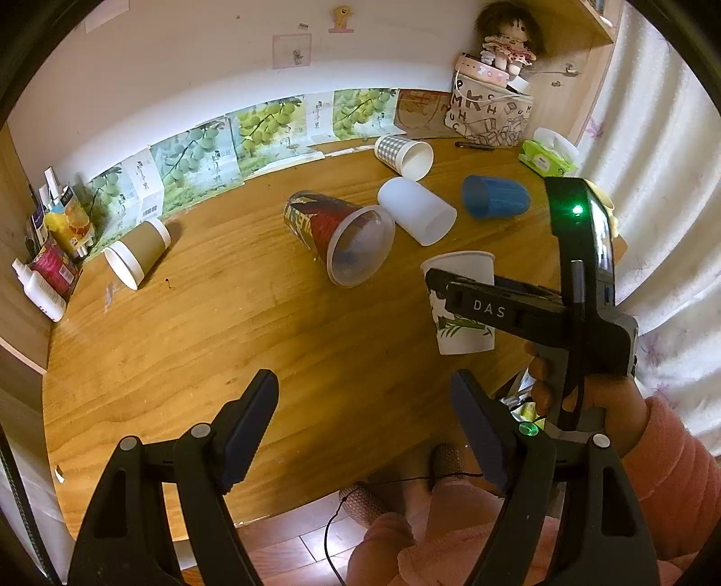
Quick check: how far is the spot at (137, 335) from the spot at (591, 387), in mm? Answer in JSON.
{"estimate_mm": 416}
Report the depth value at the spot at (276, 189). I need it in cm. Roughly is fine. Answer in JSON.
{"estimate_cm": 40}
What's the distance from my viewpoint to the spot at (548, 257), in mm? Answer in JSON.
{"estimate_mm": 359}
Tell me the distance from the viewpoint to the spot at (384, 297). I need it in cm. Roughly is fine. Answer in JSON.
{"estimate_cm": 30}
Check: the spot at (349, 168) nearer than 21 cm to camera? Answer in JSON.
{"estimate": false}
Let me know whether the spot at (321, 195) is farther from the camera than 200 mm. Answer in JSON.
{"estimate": true}
